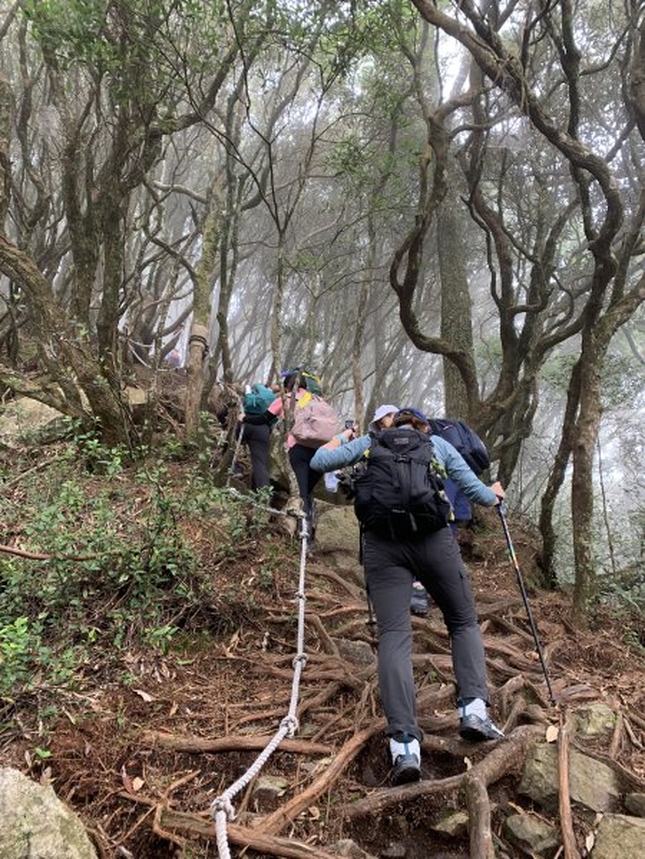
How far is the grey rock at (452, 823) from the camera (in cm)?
277.3
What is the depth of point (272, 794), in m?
2.990
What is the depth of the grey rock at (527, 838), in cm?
277.0
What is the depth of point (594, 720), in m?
3.795
